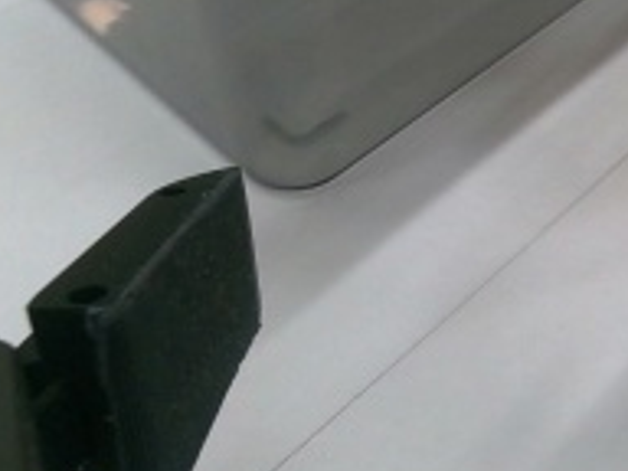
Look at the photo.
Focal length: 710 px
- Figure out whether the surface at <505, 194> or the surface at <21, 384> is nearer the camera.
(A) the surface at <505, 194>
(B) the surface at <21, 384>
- (B)
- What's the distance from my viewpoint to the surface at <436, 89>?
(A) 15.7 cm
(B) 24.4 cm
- (B)
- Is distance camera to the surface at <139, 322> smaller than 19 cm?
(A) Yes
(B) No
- (A)
